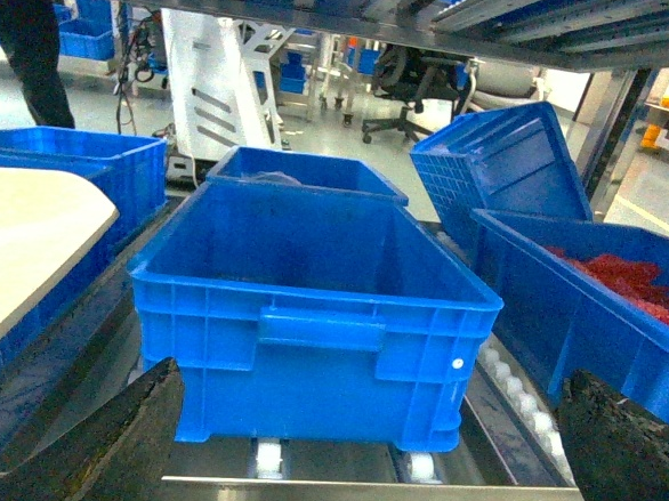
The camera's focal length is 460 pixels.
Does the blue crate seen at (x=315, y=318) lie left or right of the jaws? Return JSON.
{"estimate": "left"}
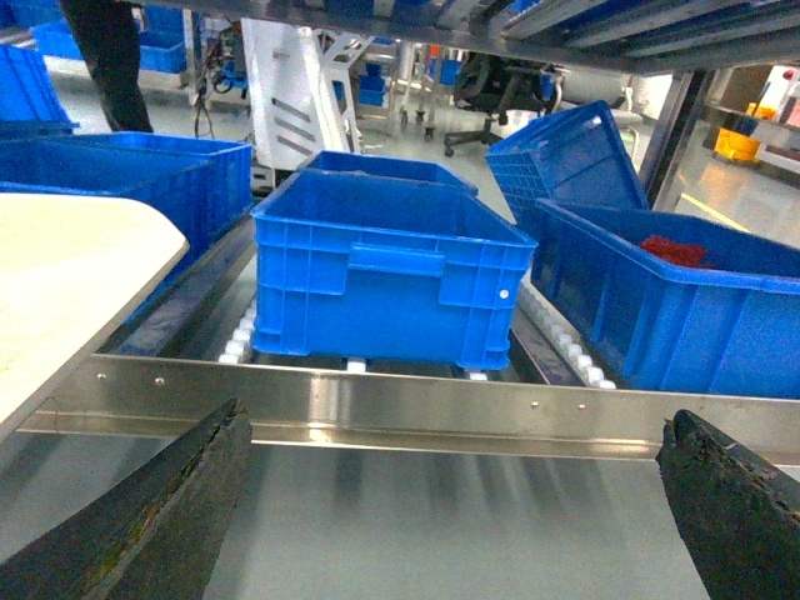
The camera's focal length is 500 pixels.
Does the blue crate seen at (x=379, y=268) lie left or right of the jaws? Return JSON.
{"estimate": "left"}
